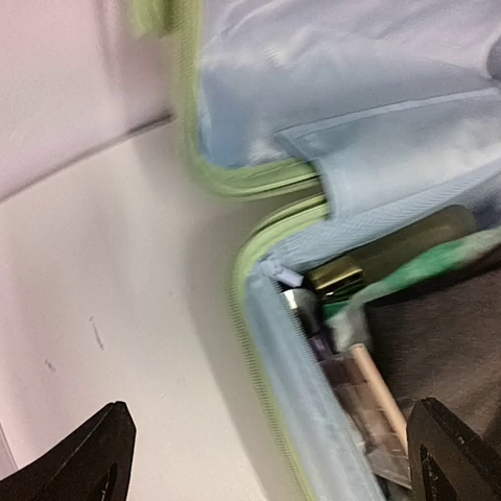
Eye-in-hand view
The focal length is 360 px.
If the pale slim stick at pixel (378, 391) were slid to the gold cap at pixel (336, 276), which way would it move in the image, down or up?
up
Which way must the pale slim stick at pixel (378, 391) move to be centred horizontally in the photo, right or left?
left
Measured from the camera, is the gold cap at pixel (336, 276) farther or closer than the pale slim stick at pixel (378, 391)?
farther
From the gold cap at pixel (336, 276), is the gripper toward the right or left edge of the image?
left
